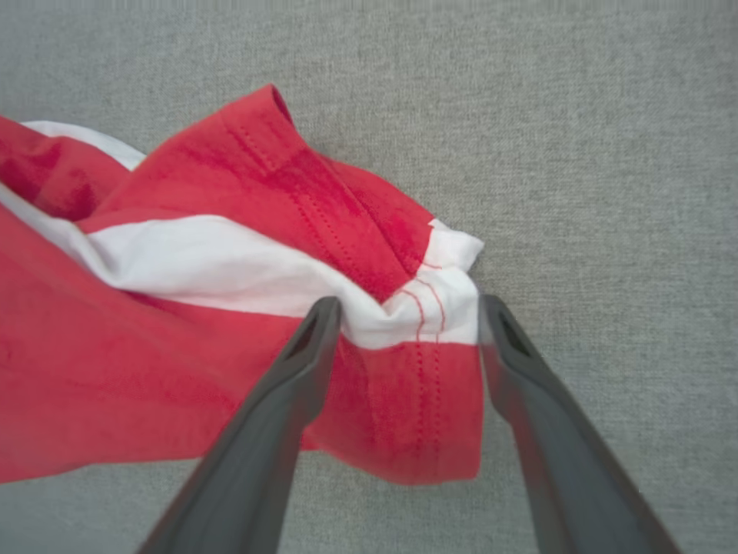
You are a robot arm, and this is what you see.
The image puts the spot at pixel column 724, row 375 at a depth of 0.110 metres.
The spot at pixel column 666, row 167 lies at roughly 0.116 metres from the camera.
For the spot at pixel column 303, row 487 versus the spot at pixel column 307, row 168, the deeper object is the spot at pixel column 303, row 487.
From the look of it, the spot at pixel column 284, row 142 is 0.115 metres from the camera.
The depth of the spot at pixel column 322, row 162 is 0.118 metres.
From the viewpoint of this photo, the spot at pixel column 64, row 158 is 0.161 metres away.
